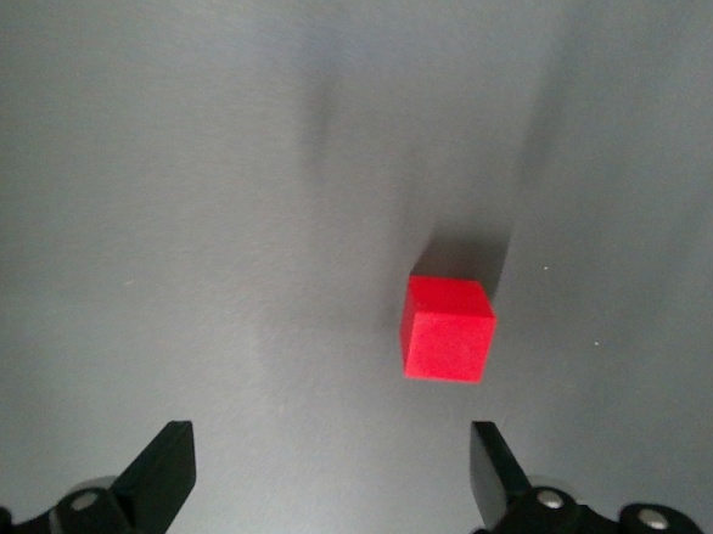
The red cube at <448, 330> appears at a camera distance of 200 millimetres.
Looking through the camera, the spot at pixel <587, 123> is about 195 millimetres away.
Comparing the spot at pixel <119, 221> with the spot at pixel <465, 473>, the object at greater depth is the spot at pixel <465, 473>.
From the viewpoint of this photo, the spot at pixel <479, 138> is 199 millimetres away.
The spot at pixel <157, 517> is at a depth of 124 millimetres.
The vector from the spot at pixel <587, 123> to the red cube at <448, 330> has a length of 104 millimetres.
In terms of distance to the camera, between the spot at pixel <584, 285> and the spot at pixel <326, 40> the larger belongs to the spot at pixel <584, 285>.
